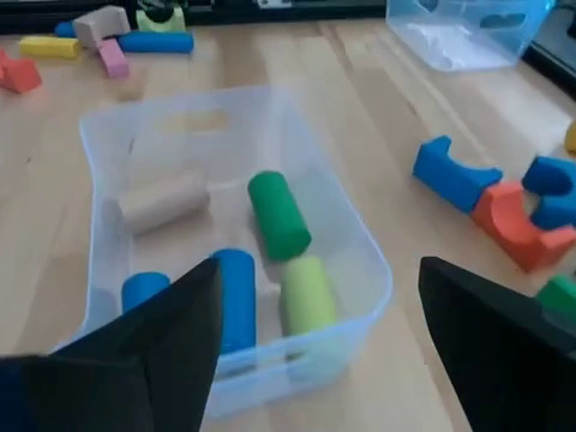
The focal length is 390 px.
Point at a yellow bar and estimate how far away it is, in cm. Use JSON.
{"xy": [36, 46], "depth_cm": 48.5}
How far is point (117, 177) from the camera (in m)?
0.286
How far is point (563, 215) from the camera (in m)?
0.279
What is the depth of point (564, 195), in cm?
29.6
